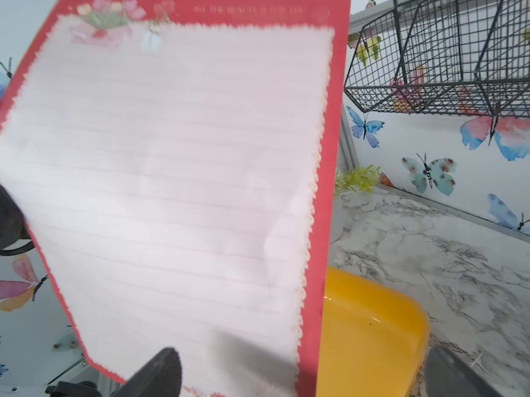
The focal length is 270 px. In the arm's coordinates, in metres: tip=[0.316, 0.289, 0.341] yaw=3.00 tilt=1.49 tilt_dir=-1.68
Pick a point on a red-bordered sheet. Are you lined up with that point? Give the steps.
Red-bordered sheet: at (165, 9)
Spot straight below the gripper: (310, 387)
Offset right in the image ≈ -0.023 m
Offset up in the image ≈ 0.089 m
Image right, in the arm's axes = (cos(yaw), sin(yaw)) = (cos(3.00), sin(3.00)) = (-0.990, 0.141)
Image up, in the arm's axes = (-sin(yaw), cos(yaw)) = (-0.141, -0.990)
Move = offset right × image right + offset up × image up = -0.023 × (-0.990, 0.141) + 0.089 × (-0.141, -0.990) = (0.010, -0.091) m
Goal = tip + move = (0.316, 0.289) + (0.010, -0.091) = (0.326, 0.198) m
Length of the move = √(0.010² + (-0.091)²) = 0.092 m
Lined up (within 0.02 m)? 0.092 ≥ 0.02, so no
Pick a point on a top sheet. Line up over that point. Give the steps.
Top sheet: at (162, 139)
Spot straight below the gripper: (310, 387)
Offset right in the image ≈ -0.030 m
Offset up in the image ≈ 0.045 m
Image right, in the arm's axes = (cos(yaw), sin(yaw)) = (cos(3.00), sin(3.00)) = (-0.990, 0.141)
Image up, in the arm's axes = (-sin(yaw), cos(yaw)) = (-0.141, -0.990)
Move = offset right × image right + offset up × image up = -0.030 × (-0.990, 0.141) + 0.045 × (-0.141, -0.990) = (0.023, -0.049) m
Goal = tip + move = (0.316, 0.289) + (0.023, -0.049) = (0.339, 0.240) m
Length of the move = √(0.023² + (-0.049)²) = 0.054 m
Lined up to begin with (within 0.02 m)? 0.054 ≥ 0.02, so no
